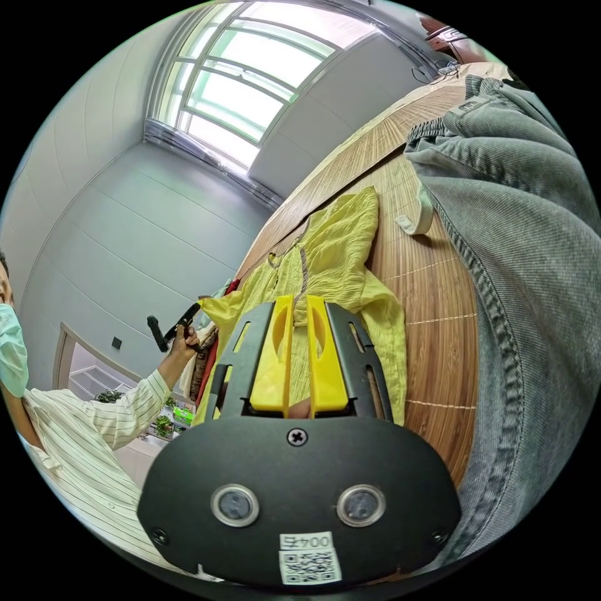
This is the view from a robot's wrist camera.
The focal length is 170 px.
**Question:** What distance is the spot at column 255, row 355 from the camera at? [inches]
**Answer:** 3.0 in

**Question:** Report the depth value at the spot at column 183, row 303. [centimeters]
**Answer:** 171.2 cm

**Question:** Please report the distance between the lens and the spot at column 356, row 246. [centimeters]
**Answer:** 21.6 cm

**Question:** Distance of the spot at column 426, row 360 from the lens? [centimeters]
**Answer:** 11.2 cm

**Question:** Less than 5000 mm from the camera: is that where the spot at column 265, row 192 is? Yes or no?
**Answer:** Yes

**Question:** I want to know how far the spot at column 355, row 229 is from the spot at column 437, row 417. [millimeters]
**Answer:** 260 mm

